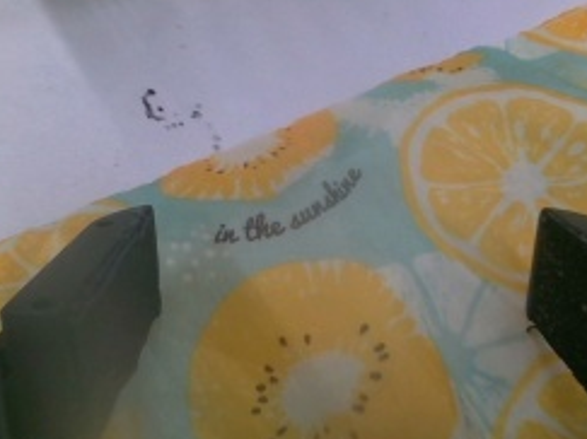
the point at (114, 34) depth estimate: 16 centimeters
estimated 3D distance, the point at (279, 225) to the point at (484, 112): 5 centimeters
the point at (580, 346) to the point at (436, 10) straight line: 12 centimeters
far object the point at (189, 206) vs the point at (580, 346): the point at (189, 206)
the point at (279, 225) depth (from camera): 10 centimeters
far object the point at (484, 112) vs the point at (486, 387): the point at (484, 112)
